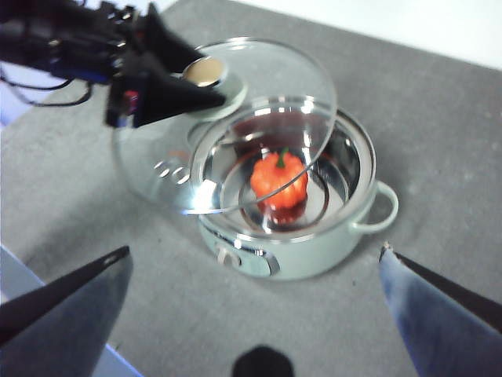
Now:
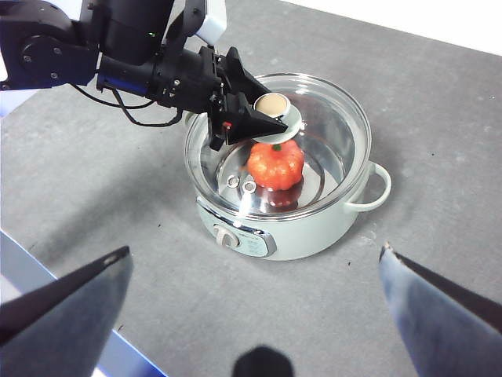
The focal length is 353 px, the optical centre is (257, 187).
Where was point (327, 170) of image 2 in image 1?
[332, 189]
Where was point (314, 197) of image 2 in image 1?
[319, 216]
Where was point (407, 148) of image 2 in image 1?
[413, 165]
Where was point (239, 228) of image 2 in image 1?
[241, 248]
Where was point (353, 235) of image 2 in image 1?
[359, 254]
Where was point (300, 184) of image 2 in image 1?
[304, 202]
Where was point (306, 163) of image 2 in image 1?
[310, 181]
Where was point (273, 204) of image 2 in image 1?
[276, 223]
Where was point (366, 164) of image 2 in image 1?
[372, 183]
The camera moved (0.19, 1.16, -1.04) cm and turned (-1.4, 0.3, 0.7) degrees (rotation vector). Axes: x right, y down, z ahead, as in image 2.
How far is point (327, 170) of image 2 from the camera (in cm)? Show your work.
Match in image 1: (332, 189)
Lens distortion: small
Without the rotation = (332, 189) rotated by (1.4, -0.3, -0.7) degrees = (330, 179)
Shift in y = 179 - 170 = 9 px, too small to triangulate
Depth: about 56.3 cm
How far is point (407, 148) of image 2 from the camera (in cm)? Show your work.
Match in image 1: (413, 165)
Lens distortion: small
Without the rotation = (413, 165) rotated by (1.4, -0.3, -0.7) degrees = (411, 154)
Shift in y = 154 - 148 = 6 px, too small to triangulate
Depth: about 59.9 cm
